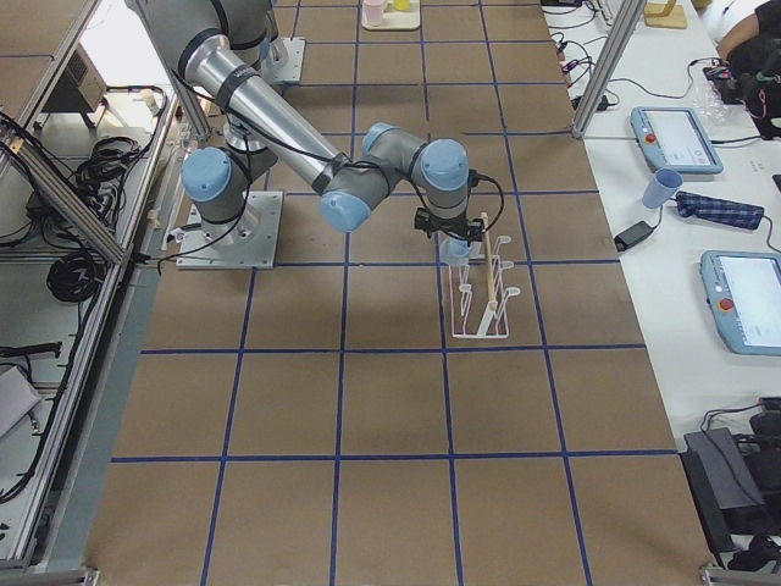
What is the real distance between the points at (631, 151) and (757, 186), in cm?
38.1
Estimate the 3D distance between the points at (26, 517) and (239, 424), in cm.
110.8
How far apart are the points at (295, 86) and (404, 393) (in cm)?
111.3
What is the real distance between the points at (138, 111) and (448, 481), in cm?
256.4
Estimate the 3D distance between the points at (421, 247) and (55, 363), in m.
1.528
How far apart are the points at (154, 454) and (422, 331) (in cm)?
64.2
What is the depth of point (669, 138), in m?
1.470
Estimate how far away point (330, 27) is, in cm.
170.6
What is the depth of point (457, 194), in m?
0.779
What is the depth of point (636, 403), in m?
0.990
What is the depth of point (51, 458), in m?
1.576
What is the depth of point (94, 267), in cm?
191.8
